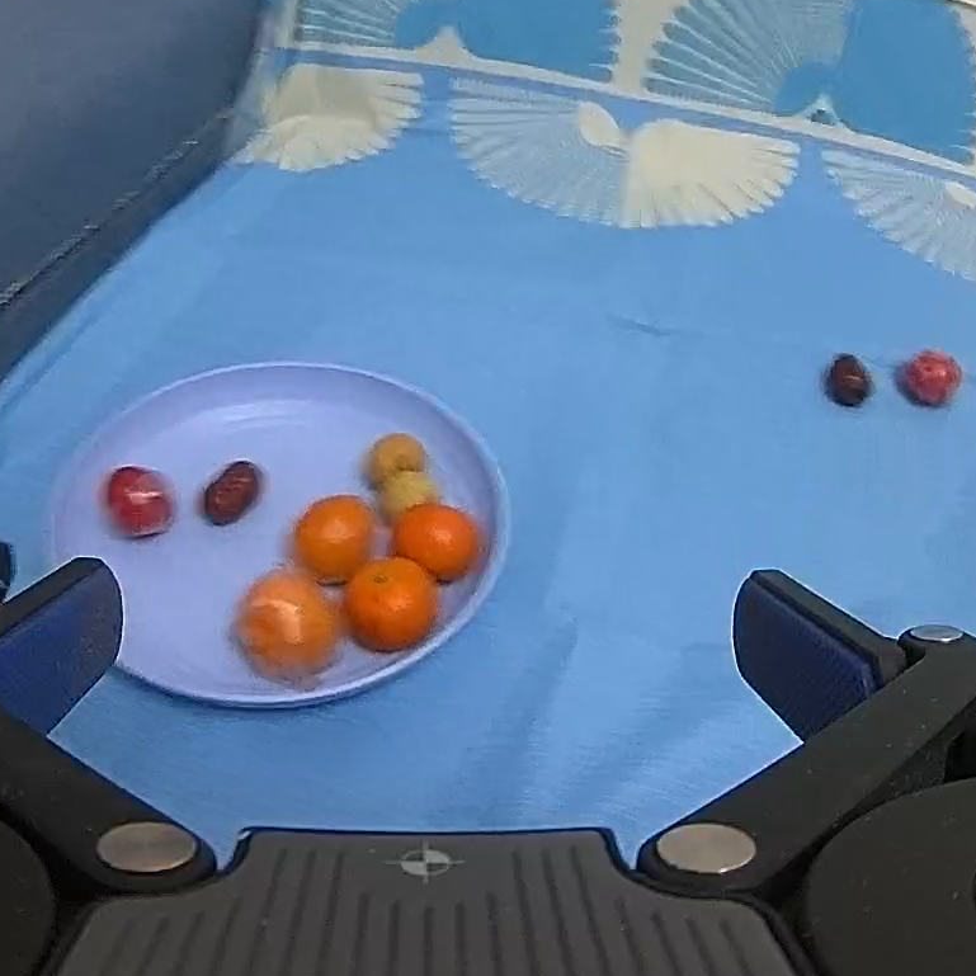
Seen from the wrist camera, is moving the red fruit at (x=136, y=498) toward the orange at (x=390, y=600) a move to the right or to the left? right
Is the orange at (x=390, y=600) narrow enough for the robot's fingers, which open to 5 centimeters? Yes.
